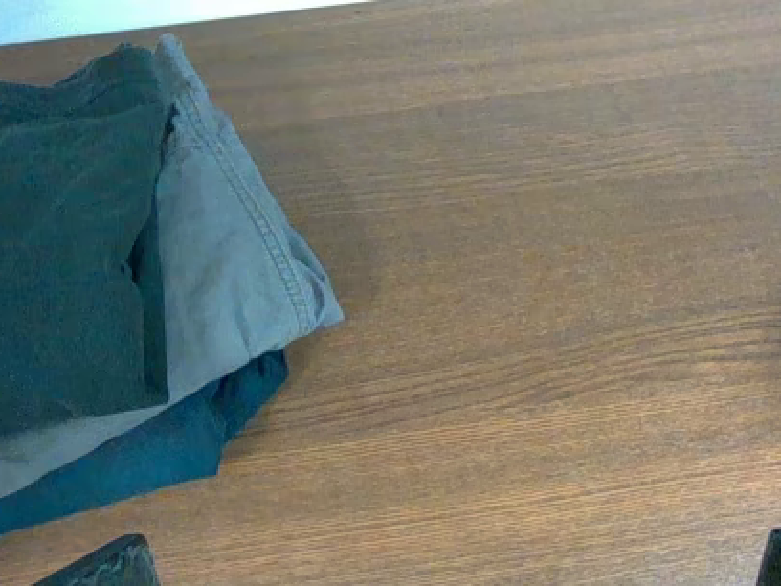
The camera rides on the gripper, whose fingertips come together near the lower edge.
To line the gripper up with the wrinkled cloth near [8, 309], it needs to move 214 mm left.
The along-axis distance from the fingertips to the wrinkled cloth near [8, 309] works out to 196 mm.
